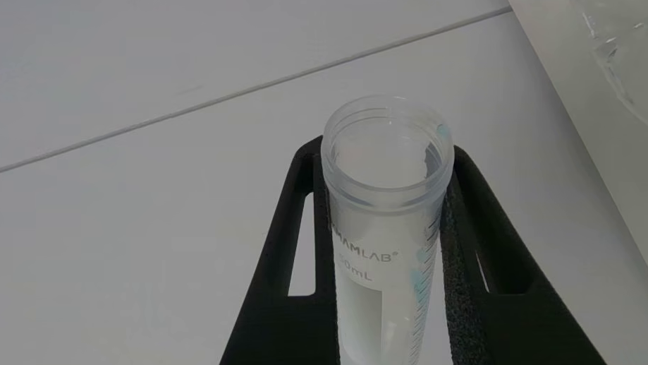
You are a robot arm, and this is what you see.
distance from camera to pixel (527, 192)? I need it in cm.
34.4 cm.
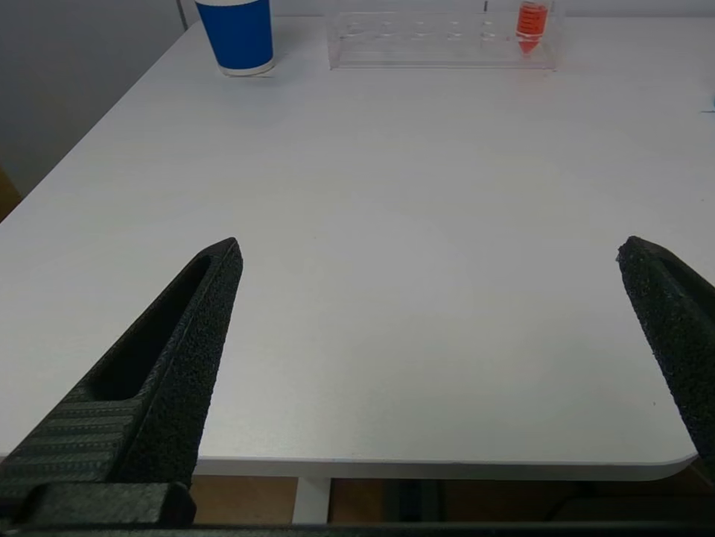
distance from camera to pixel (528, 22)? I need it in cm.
48.3 cm.
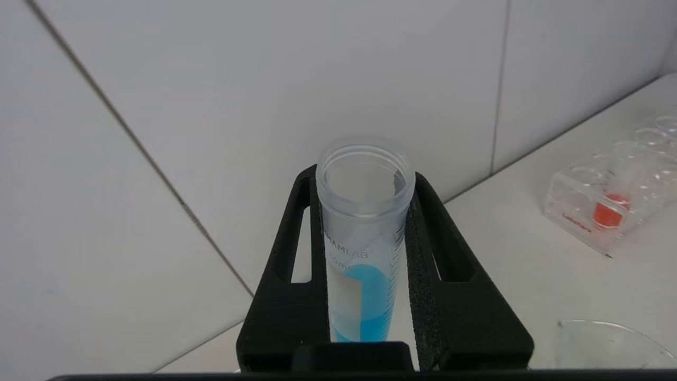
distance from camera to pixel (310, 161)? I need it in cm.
35.6 cm.
